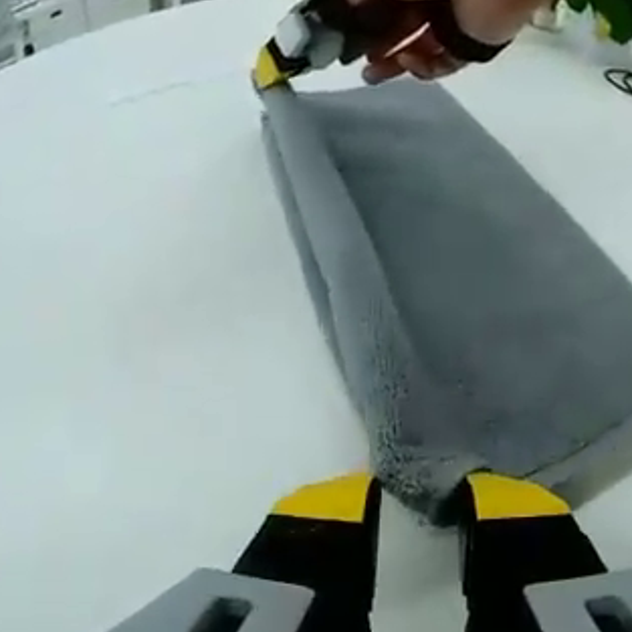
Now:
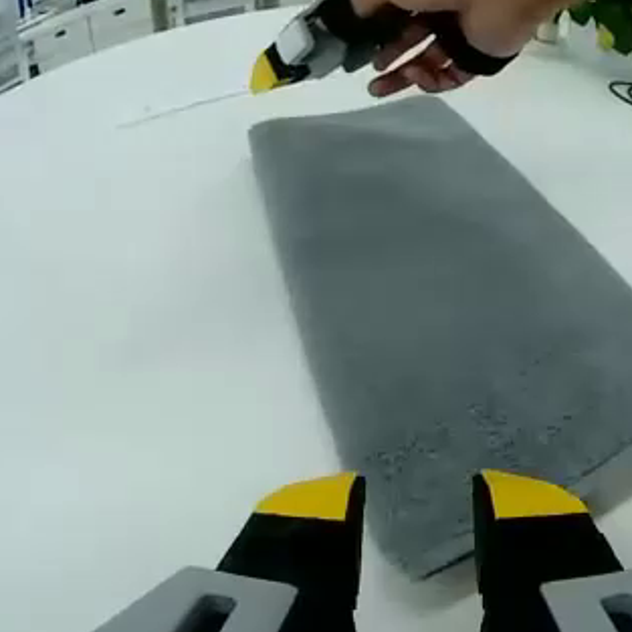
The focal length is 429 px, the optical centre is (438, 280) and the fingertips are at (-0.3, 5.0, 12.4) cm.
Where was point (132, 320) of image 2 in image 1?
[127, 299]
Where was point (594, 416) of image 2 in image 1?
[581, 398]
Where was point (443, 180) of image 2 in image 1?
[436, 162]
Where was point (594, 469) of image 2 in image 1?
[580, 450]
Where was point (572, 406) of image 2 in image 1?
[559, 388]
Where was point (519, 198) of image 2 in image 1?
[515, 184]
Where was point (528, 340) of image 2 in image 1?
[518, 321]
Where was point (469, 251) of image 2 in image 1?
[460, 231]
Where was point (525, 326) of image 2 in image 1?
[513, 305]
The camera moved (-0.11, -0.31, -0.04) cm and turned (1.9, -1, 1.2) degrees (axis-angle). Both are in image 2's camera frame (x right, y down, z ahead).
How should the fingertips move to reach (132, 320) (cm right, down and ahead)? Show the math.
Match in image 1: (127, 299)
Lens distortion: too large to triangulate
Depth ≈ 21.2 cm
Right of the camera ≈ -18.6 cm
Down from the camera ≈ 2.4 cm
Offset = (right, down, depth) − fingertips = (-18.6, 2.4, 21.2) − (-0.3, 5.0, 12.4) = (-18.3, -2.6, 8.8) cm
Between the fingers? no
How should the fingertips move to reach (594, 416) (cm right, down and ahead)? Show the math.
Match in image 1: (581, 398)
Lens distortion: too large to triangulate
Depth ≈ 17.8 cm
Right of the camera ≈ 7.1 cm
Down from the camera ≈ 6.2 cm
Offset = (right, down, depth) − fingertips = (7.1, 6.2, 17.8) − (-0.3, 5.0, 12.4) = (7.4, 1.2, 5.4) cm
Between the fingers? no
